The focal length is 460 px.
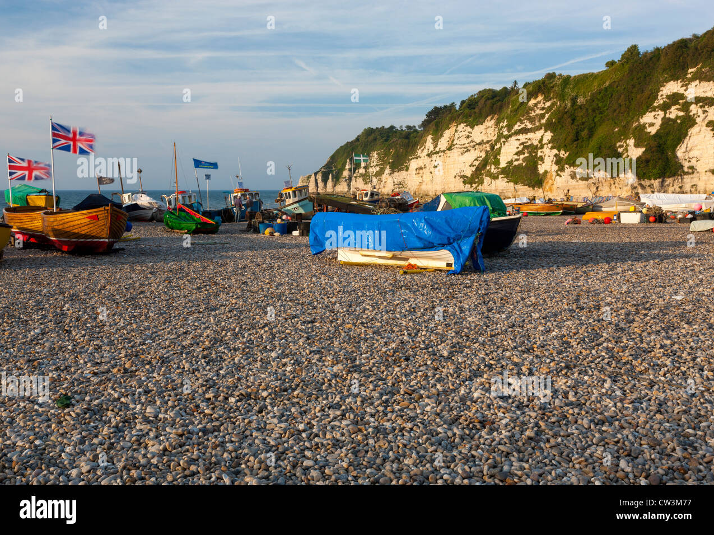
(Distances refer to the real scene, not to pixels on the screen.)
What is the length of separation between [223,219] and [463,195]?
89.6 ft

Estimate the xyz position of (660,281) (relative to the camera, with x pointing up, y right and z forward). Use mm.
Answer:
(-427, 9056, 13677)

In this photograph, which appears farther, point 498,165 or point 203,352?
point 498,165

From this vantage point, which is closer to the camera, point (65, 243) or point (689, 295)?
point (689, 295)

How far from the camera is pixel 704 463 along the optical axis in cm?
478

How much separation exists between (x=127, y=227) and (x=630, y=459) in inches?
1241

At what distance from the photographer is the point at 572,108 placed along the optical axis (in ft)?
210

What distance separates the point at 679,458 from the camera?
15.9 ft

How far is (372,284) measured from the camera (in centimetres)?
1417

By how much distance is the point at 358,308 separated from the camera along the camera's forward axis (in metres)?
11.4

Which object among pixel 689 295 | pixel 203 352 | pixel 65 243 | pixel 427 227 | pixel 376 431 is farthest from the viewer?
pixel 65 243

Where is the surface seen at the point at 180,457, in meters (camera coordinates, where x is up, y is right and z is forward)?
(-2.08, -1.93, 5.01)

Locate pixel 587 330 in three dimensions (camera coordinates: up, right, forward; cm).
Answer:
(-127, 464, 922)

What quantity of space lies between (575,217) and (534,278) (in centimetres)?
3018

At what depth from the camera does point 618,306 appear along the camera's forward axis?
10.9 metres

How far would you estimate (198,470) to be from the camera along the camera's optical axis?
478 cm

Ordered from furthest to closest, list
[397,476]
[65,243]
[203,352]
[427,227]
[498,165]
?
[498,165] > [65,243] > [427,227] > [203,352] > [397,476]

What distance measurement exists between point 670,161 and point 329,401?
5918 centimetres

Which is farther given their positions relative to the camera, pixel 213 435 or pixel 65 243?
pixel 65 243

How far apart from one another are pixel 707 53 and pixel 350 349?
6381 cm

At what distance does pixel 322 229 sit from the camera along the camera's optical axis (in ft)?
61.0

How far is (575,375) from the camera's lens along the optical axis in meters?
7.00

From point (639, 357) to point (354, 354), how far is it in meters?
4.80
